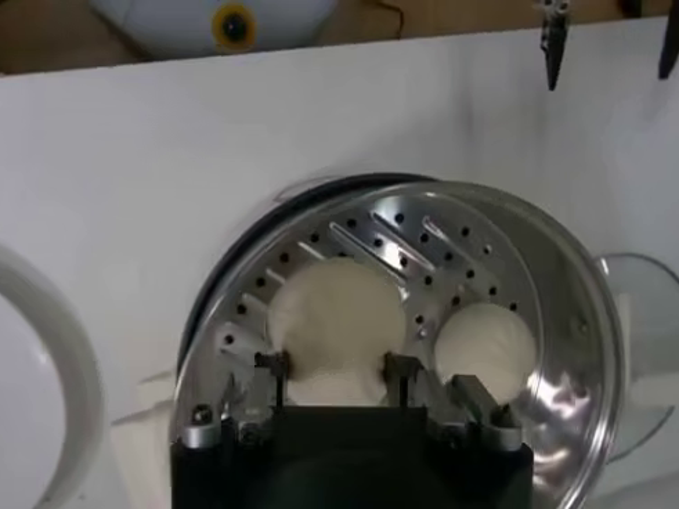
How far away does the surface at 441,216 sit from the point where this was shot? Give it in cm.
34.0
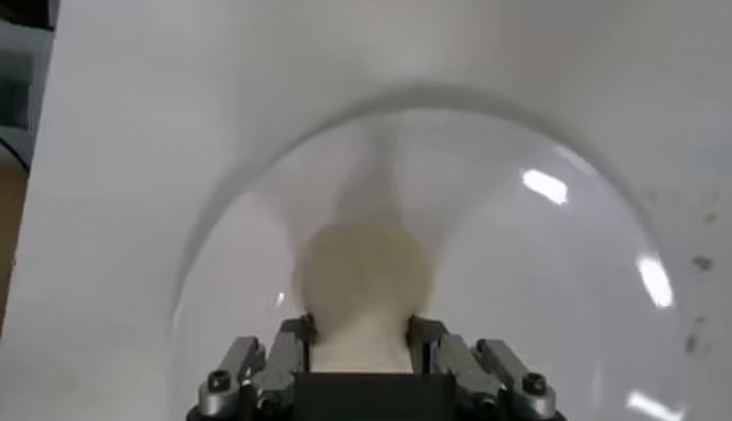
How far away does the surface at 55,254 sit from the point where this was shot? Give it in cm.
28.5
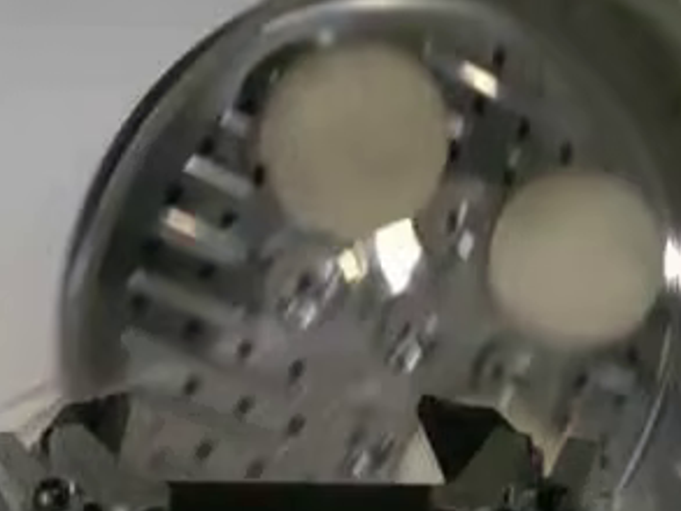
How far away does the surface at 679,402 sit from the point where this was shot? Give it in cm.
38.4
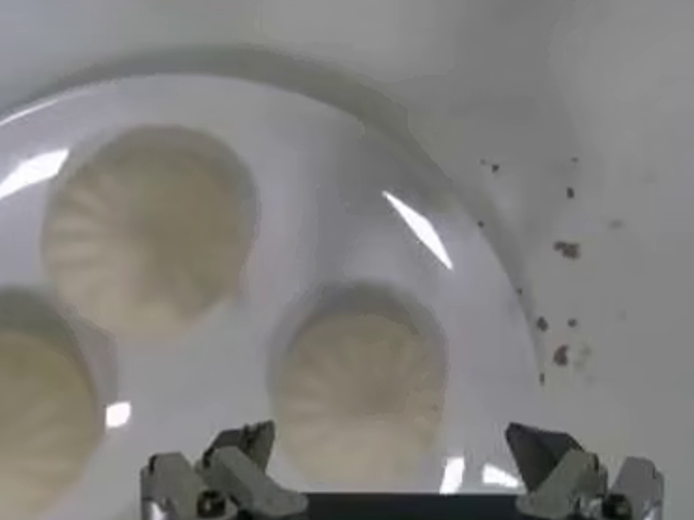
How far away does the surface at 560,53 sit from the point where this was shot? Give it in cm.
32.4
